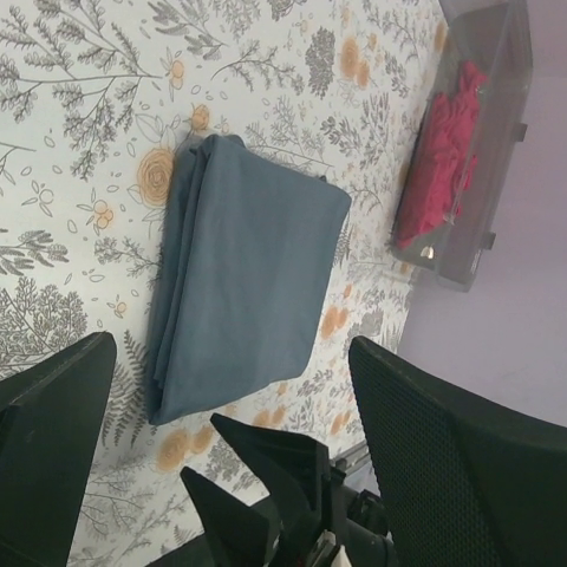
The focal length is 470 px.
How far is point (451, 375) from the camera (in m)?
0.903
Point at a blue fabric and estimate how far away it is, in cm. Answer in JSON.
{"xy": [253, 225], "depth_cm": 37.1}
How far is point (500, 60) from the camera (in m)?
0.794
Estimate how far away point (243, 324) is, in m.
0.390
